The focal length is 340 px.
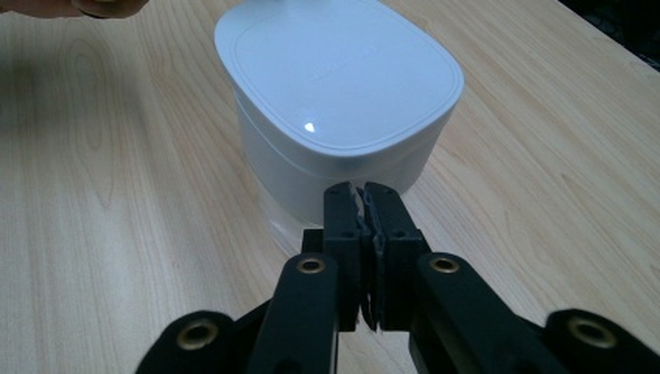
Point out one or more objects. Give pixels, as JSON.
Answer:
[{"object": "white lid", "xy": [338, 74]}]

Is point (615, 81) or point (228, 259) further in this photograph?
point (615, 81)

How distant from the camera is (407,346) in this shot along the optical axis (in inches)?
7.07

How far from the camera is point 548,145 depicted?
26.0 centimetres

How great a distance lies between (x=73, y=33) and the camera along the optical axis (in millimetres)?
283

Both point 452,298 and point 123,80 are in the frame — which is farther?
point 123,80

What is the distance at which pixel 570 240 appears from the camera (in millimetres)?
219

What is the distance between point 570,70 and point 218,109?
31.5cm

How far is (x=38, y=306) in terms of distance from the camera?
175 millimetres

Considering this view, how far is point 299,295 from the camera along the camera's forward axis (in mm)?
62

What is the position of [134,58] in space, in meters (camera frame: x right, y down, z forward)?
(-0.159, -0.105, 0.275)

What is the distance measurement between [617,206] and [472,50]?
0.574ft

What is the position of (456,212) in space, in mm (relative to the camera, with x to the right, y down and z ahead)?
(84, 17, 223)

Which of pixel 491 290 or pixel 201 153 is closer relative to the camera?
pixel 491 290

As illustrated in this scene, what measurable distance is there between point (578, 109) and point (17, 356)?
40.8cm

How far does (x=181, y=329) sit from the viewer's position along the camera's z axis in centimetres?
5.7

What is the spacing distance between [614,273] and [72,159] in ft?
1.165

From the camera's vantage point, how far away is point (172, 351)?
5.3 cm
